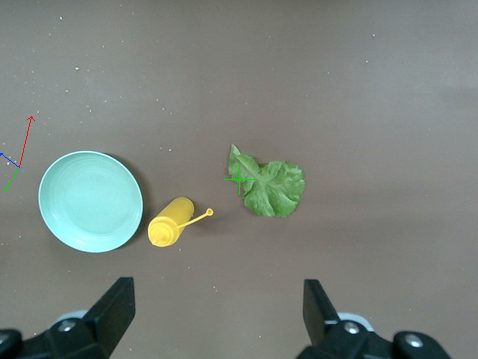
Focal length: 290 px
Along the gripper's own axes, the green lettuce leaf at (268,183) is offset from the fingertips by 2.6 in to the right, 0.4 in up and 15.4 in forward.
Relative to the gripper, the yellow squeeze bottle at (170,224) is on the left.
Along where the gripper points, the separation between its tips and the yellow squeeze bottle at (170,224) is 10.2 in.
